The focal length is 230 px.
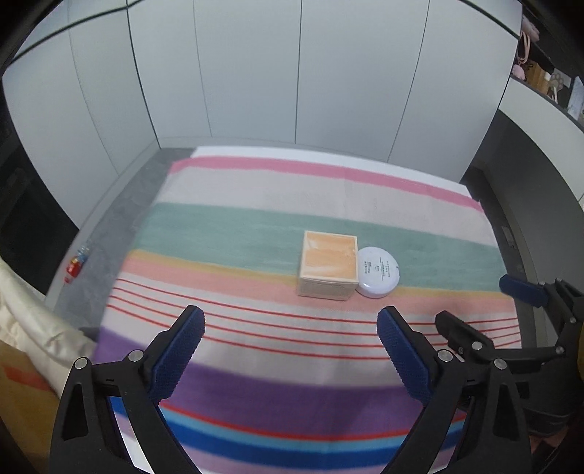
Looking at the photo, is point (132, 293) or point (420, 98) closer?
point (132, 293)

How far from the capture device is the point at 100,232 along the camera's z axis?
2.691ft

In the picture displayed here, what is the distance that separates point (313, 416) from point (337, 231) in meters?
0.205

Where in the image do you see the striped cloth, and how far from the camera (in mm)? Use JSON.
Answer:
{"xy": [256, 226], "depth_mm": 268}

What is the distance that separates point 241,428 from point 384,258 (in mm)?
224

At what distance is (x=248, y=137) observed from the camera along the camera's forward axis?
1.058 metres

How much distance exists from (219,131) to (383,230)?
110.2cm

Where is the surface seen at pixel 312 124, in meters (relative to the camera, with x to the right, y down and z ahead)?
(0.103, -0.569, 0.929)

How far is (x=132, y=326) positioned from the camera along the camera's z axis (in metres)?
0.188

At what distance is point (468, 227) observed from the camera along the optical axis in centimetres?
28.6

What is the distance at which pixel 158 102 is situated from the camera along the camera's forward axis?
907 mm

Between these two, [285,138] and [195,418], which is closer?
[195,418]

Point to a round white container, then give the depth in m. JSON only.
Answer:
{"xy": [378, 272], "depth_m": 0.219}

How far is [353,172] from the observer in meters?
0.336

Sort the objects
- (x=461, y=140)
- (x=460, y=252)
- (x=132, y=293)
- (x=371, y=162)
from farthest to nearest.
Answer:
(x=461, y=140)
(x=371, y=162)
(x=460, y=252)
(x=132, y=293)

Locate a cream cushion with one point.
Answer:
(33, 314)

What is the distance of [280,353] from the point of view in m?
0.189

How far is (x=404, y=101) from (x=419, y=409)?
3.332 ft

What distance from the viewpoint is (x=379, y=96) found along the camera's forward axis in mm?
727

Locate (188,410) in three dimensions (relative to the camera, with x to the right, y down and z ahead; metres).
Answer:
(-0.094, 0.152, 0.150)
